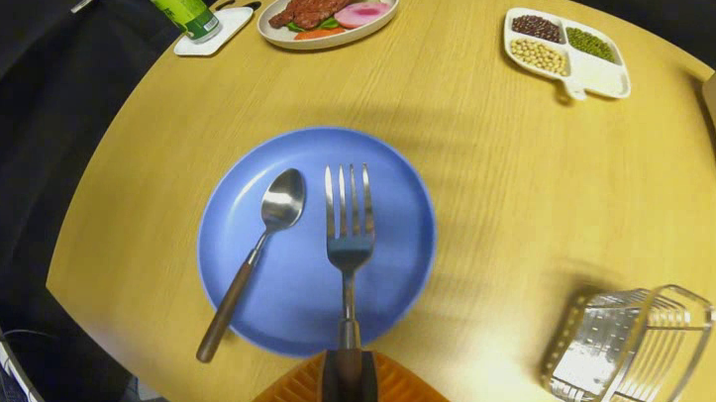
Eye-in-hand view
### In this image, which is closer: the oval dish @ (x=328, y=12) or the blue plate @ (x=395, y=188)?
blue plate

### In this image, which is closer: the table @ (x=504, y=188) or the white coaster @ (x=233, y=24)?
table

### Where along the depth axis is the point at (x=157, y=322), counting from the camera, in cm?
26.8

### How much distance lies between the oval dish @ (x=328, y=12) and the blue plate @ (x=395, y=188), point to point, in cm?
31.3

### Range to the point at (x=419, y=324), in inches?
8.7

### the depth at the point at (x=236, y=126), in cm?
34.3

